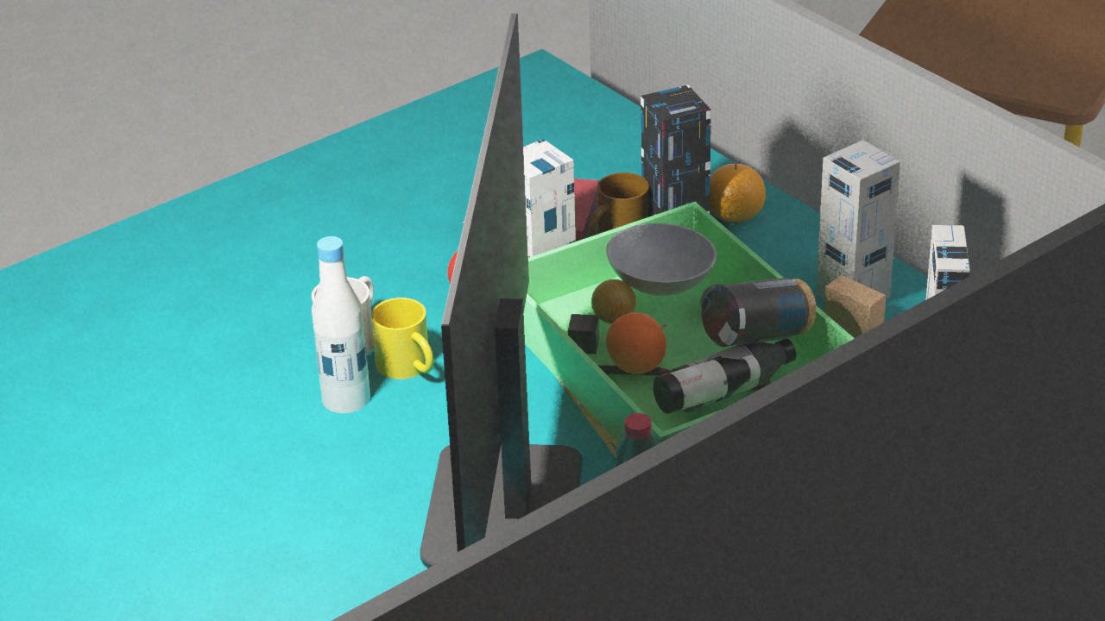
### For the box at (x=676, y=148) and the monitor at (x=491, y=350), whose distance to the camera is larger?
the box

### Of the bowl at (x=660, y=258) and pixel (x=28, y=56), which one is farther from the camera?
pixel (x=28, y=56)

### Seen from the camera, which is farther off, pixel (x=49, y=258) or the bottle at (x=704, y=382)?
pixel (x=49, y=258)

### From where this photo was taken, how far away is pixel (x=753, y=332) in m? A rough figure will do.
~2.6 m

